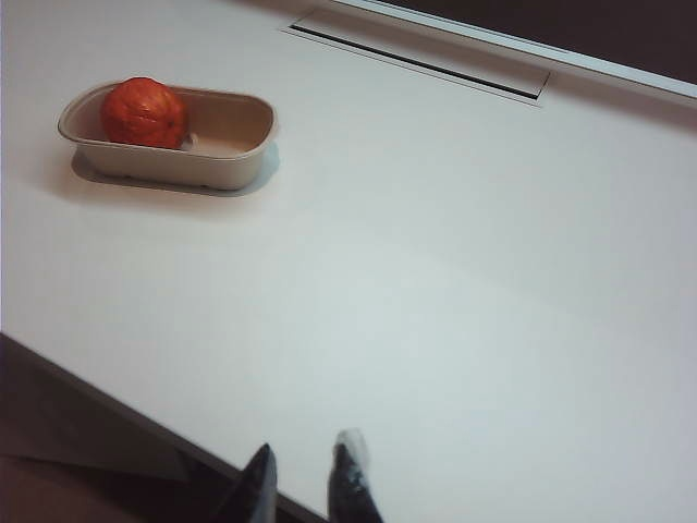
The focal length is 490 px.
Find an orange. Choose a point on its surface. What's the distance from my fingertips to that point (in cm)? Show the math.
Where the fingertips would meet: pixel (308, 452), depth ≈ 9.6 cm
Orange: pixel (142, 112), depth ≈ 43.2 cm
Forward = object depth - fingertip depth = 43.2 - 9.6 = 33.6 cm
Right of the fingertips ≈ -17.6 cm
Down from the fingertips ≈ -16.5 cm
Straight-line distance = √(forward² + right² + down²) = √(33.6² + (-17.6)² + (-16.5)²) = 41.4 cm
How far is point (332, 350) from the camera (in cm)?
35.4
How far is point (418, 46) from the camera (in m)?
0.733
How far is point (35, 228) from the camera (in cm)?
41.2
